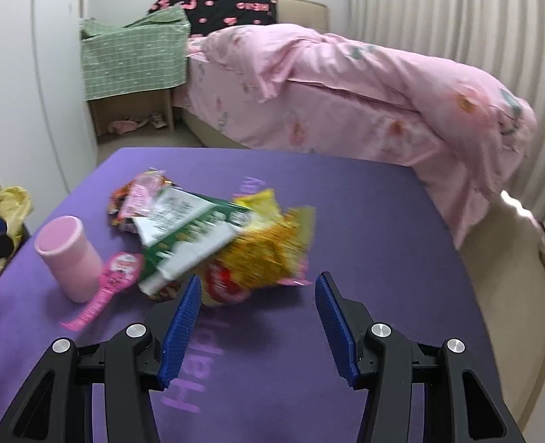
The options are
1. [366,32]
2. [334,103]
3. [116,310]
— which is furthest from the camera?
[366,32]

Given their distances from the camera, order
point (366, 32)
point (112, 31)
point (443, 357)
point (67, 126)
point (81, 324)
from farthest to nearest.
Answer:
point (366, 32) → point (112, 31) → point (67, 126) → point (81, 324) → point (443, 357)

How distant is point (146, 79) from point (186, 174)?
1.473m

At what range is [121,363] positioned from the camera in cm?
6.2

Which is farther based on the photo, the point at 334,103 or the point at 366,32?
the point at 366,32

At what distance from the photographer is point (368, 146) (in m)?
0.498

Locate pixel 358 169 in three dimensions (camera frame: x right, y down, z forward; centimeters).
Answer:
(13.4, -8.0, 39.5)

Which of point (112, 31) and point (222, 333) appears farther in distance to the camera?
point (112, 31)

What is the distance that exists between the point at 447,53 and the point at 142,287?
8.068 feet

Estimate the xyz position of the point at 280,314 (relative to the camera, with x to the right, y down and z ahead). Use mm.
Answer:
(7, 76, 208)

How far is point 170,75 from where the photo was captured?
1399mm

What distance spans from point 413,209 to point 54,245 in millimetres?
400

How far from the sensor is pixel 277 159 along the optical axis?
1.327 feet

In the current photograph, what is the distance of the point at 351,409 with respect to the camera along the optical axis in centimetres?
14.7

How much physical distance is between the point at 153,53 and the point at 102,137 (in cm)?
80.9

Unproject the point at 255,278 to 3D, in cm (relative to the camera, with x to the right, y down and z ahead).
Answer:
(-1.1, 3.6, 16.6)

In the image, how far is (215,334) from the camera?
19.1 cm

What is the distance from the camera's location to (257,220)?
275mm

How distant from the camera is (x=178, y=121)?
1830 millimetres

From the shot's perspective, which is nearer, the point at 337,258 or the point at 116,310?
the point at 116,310

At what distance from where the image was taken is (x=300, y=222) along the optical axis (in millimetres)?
166

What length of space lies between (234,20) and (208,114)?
104.2 centimetres

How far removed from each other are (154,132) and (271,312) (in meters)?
1.914
